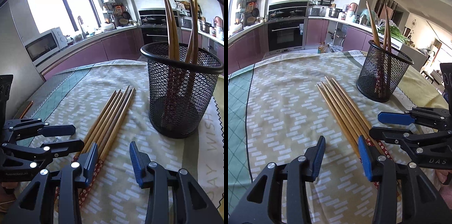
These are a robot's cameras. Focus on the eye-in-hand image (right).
(1) Work out how far the oven located at x=285, y=34 is from the camera's viewpoint.
A) 787 mm
B) 1492 mm
C) 415 mm
D) 2830 mm
Solution: B
(2) Work out whether the point at x=345, y=41 or the point at x=257, y=132 is the more distant one.
A) the point at x=345, y=41
B) the point at x=257, y=132
Solution: A
(3) what is distance between the oven located at x=285, y=34 and the point at x=345, y=41
A) 2802 mm
B) 1341 mm
Solution: B
(4) Is the point at x=366, y=181 or the point at x=395, y=46 the nearer one?
A) the point at x=395, y=46
B) the point at x=366, y=181
Solution: B
(5) Find the depth of the point at x=319, y=94.
A) 96 mm
B) 178 mm
Solution: B
(6) How far are the point at x=356, y=163 and the point at x=257, y=132 from each other?
A) 138 mm
B) 71 mm
Solution: A
(7) How far from the camera would you say the point at x=356, y=163 is?
A) 242 mm
B) 58 mm
C) 119 mm
Solution: C
